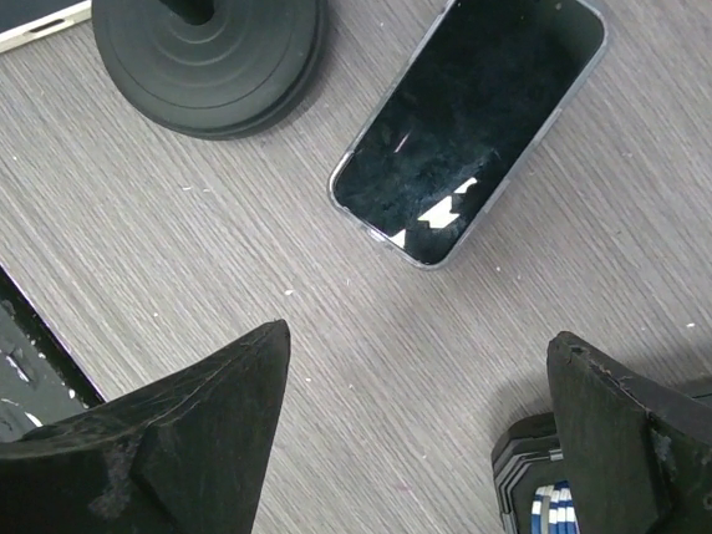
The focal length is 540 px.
Relative to the end effector, the phone stand at 208,40 falls on the left.
Only counting the approach direction, the phone stand at 208,40 is forward of the fingertip plane by 159 millimetres.
